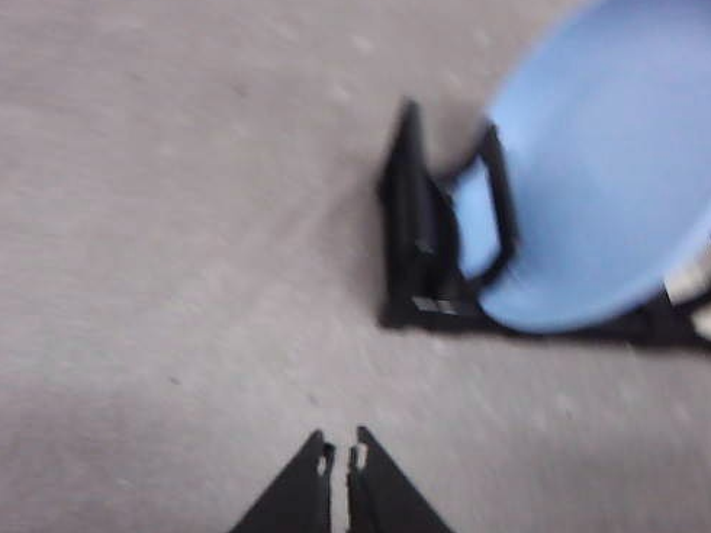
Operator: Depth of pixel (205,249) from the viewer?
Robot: 39.8 cm.
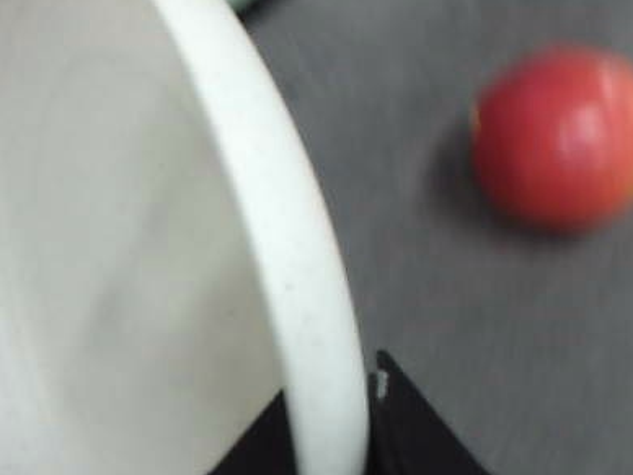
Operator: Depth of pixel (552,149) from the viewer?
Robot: 30.0 cm.
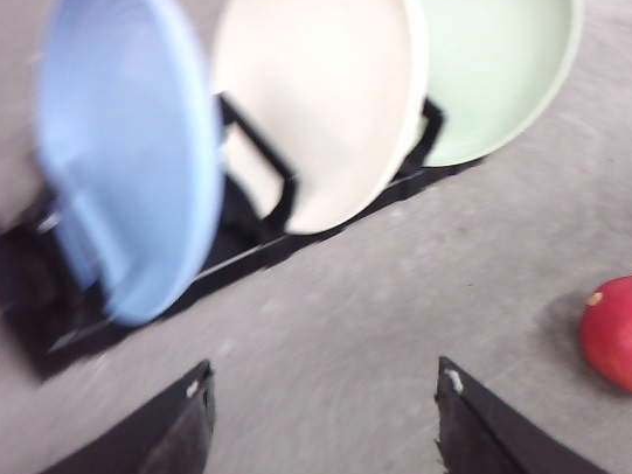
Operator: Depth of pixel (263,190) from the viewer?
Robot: 41.4 cm.
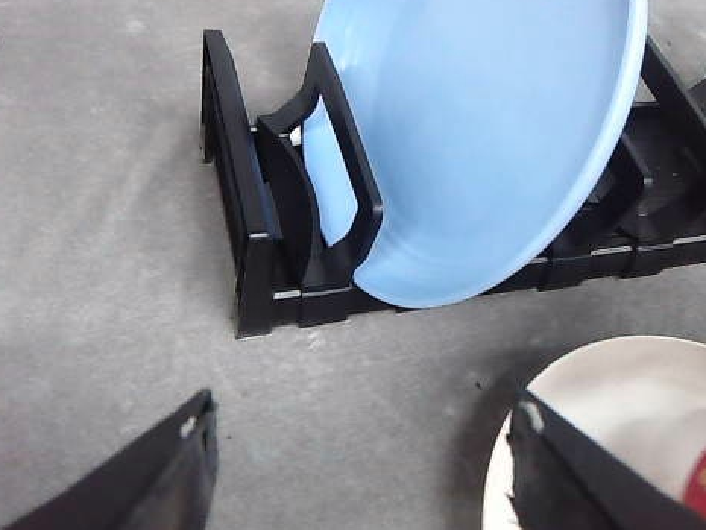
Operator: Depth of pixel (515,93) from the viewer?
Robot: 27.6 cm.
